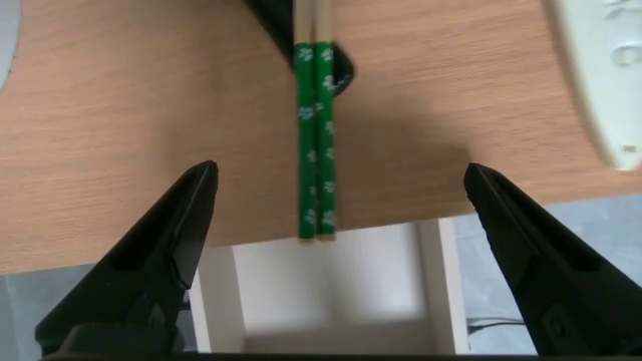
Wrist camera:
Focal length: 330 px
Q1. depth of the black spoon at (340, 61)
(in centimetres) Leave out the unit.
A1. 13.6

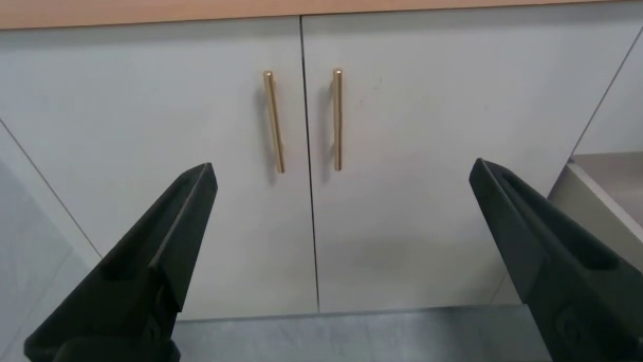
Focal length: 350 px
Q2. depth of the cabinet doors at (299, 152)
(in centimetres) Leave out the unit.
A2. 47.0

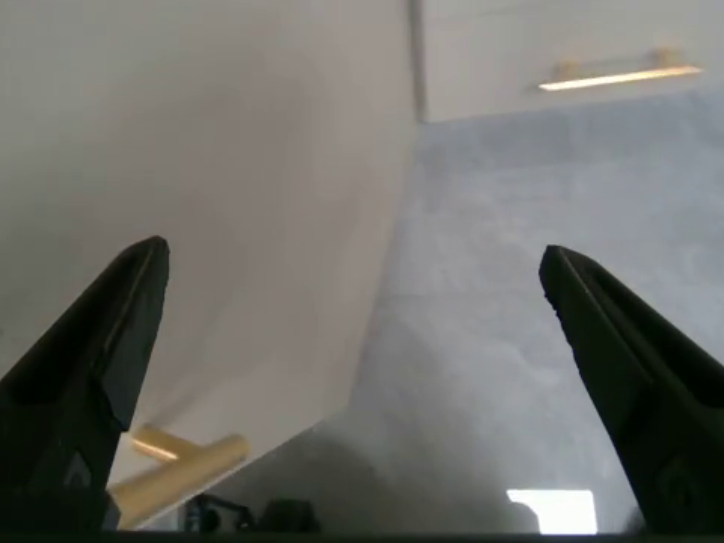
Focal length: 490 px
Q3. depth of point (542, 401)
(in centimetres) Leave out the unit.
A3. 71.2

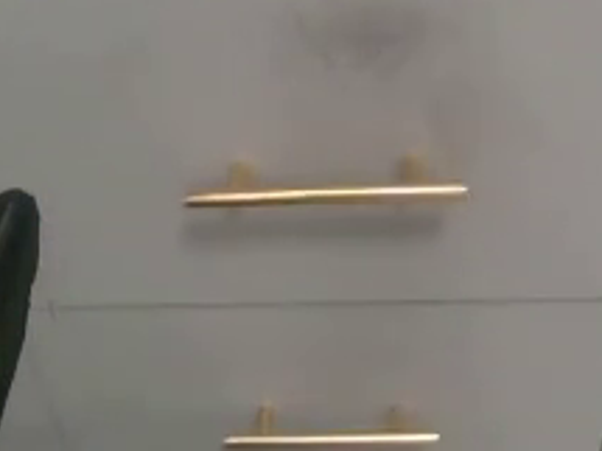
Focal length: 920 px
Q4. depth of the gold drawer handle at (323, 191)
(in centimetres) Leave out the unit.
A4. 51.0

